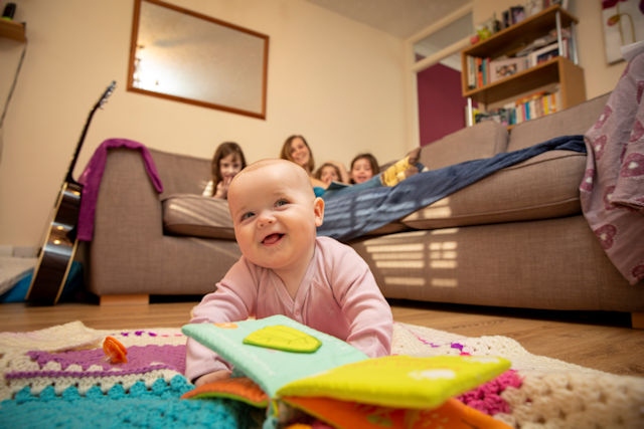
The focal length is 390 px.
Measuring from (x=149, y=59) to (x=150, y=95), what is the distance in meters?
0.25

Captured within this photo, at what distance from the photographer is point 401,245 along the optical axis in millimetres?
1570

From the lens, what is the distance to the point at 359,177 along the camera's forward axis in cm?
267

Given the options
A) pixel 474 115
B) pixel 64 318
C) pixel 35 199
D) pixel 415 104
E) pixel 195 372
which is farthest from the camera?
pixel 415 104

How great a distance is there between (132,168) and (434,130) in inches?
154

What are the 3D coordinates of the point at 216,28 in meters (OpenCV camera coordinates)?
(-0.81, -1.43, 2.99)

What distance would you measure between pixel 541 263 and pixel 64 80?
2.77 metres

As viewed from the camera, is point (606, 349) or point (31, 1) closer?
point (606, 349)

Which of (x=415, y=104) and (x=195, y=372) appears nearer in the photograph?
(x=195, y=372)

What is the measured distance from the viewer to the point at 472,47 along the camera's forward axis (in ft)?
9.91

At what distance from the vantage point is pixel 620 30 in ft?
7.87

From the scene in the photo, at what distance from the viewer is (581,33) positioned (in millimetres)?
2658

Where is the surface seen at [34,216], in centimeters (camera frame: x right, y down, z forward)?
(-169, 1, 229)

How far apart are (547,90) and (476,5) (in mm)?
1160

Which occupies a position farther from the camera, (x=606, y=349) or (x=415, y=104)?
(x=415, y=104)

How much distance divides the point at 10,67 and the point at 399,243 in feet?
8.04

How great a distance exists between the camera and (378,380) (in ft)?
0.93

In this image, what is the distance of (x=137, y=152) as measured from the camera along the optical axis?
1.74 metres

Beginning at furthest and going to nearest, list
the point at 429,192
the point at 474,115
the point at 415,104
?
the point at 415,104
the point at 474,115
the point at 429,192

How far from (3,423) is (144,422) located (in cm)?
12

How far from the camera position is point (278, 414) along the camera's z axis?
317 mm

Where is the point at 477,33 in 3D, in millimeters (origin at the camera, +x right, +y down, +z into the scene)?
(1229, -1432, 3084)

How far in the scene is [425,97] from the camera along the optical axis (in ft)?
15.9
